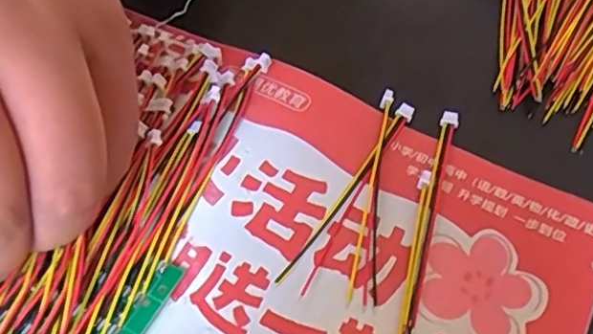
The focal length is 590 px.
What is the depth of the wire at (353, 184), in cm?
17.7
